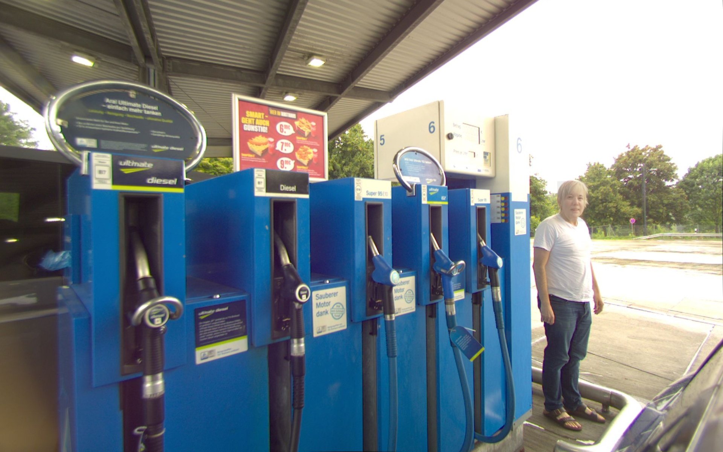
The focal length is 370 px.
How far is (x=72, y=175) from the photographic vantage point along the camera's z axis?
1.91 metres

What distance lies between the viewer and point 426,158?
72.3 inches

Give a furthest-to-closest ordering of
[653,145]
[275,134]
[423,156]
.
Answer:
[653,145], [423,156], [275,134]

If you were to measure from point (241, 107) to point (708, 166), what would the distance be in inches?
2635

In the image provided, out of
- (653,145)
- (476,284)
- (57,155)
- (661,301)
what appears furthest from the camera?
(653,145)

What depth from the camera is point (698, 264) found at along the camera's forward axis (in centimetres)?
1405

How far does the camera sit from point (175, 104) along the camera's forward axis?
1019 mm

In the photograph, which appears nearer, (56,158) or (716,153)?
(56,158)

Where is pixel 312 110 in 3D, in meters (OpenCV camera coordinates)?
(-0.17, -0.41, 1.44)

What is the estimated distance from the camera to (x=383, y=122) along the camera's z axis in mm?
2216

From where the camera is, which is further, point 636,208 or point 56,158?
point 636,208

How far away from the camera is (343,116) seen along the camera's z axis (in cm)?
157

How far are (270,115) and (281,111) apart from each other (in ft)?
0.19

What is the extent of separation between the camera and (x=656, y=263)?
47.5 ft

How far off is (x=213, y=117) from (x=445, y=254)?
17448 mm

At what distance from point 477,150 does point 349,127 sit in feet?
2.09

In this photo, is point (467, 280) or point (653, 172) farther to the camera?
point (653, 172)

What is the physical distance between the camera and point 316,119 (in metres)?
1.51

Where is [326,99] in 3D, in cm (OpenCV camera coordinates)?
(-13, -51, 163)

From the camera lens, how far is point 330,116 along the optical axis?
159 centimetres

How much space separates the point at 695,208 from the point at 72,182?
7006 centimetres

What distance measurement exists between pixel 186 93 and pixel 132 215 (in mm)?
723

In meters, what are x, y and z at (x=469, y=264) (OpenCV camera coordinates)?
(3.97, 1.46, 13.19)
